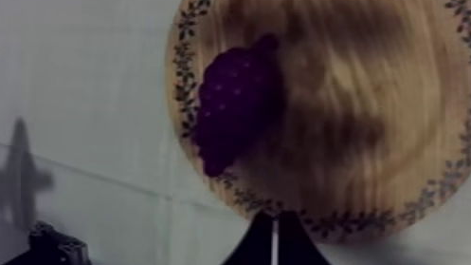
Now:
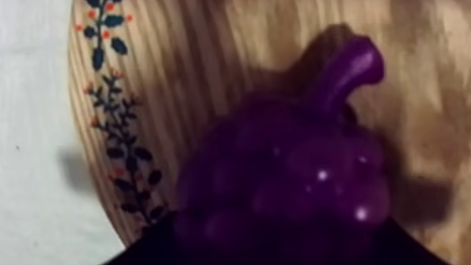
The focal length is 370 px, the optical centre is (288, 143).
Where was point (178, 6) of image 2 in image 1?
[215, 21]
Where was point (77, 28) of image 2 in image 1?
[176, 24]
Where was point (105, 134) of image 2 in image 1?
[177, 65]
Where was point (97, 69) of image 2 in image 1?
[180, 40]
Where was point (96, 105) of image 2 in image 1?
[176, 53]
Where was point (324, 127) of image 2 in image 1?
[249, 54]
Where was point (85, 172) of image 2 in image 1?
[161, 85]
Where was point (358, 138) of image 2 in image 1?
[261, 60]
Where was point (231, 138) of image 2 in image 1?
[222, 55]
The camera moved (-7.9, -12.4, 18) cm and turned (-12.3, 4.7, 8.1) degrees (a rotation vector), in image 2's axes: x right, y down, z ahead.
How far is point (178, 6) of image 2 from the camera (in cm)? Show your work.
Match in image 1: (215, 21)
Lens distortion: too large to triangulate
Estimated depth ≈ 11.3 cm
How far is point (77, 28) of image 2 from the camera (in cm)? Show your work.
Match in image 1: (176, 24)
Lens distortion: too large to triangulate
Estimated depth ≈ 11.5 cm
